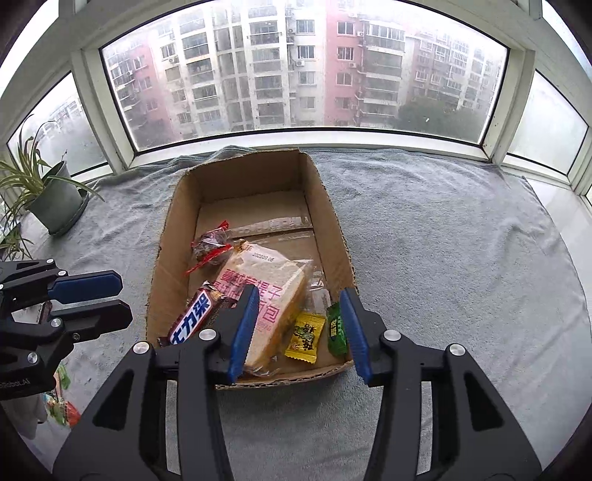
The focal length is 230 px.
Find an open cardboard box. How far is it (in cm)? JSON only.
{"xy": [241, 178], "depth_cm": 29.8}
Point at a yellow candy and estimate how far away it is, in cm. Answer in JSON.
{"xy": [305, 335], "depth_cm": 18.3}
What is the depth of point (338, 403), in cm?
15.6
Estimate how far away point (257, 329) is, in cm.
16.0
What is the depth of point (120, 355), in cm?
17.5
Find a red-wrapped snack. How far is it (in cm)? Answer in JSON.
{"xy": [211, 244], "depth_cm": 22.4}
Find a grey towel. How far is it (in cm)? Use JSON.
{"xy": [444, 241], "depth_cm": 25.9}
